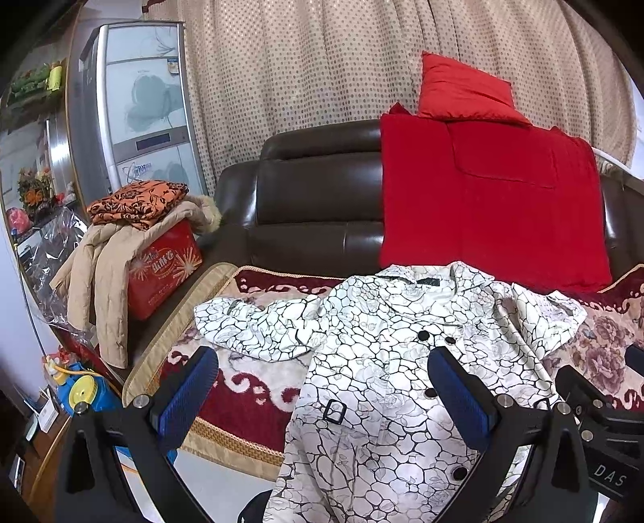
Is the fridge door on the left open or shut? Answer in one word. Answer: Shut
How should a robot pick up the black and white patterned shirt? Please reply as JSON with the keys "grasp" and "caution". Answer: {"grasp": "pinch the fabric gently at the shoulders or collar and lift slowly", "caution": "avoid pulling on the buttons or catching the cover underneath"}
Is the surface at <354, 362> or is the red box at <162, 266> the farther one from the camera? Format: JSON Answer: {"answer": "red box at <162, 266>"}
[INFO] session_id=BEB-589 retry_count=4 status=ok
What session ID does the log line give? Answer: BEB-589
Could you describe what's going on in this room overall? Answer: A dark leather sofa stands in front of a patterned curtain, with a patterned shirt laid out over the floral covers on its seat. Red fabric and a red cushion are on the backrest, and more clothing is piled at the left end near a fridge. Black gripper jaws with blue pads reach in from the bottom of the view.
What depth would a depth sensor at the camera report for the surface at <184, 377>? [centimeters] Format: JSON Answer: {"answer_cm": 8.2}
